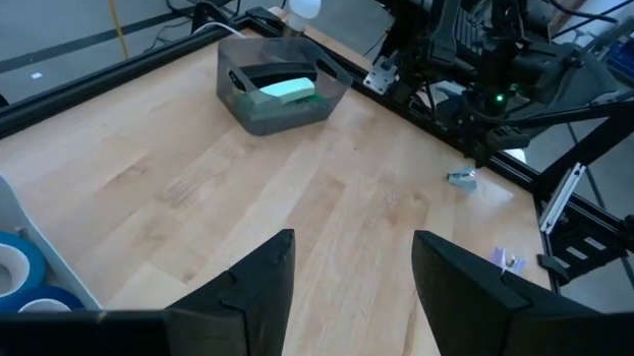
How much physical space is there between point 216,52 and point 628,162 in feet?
16.216

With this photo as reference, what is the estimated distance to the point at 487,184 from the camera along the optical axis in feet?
2.157

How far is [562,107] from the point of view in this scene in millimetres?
617

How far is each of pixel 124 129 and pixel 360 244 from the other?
1.105 feet

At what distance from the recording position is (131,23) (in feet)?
6.567

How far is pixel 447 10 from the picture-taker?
573mm

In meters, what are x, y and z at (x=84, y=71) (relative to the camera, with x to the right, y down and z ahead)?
(-1.106, -0.507, 1.576)

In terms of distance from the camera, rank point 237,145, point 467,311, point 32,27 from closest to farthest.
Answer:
point 467,311 → point 237,145 → point 32,27

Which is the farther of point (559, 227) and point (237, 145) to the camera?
point (559, 227)

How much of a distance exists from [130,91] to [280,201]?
26.6cm

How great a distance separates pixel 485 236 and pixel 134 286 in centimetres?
51.2

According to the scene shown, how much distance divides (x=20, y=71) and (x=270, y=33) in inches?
55.10

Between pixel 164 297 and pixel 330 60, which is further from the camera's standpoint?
pixel 330 60

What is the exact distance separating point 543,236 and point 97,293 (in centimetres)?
69.9

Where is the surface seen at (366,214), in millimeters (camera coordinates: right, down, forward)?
(72, 53, 478)

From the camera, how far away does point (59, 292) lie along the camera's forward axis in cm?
25.0

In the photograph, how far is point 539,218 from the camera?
64.4 centimetres

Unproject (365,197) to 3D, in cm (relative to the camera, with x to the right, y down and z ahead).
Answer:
(7.4, 3.0, 50.0)

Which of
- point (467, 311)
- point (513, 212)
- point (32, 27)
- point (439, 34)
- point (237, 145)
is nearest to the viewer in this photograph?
point (467, 311)

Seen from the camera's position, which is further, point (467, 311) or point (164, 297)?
point (164, 297)

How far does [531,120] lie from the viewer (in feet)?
2.052

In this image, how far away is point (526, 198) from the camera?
2.224 feet

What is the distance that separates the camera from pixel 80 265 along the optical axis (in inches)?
11.76
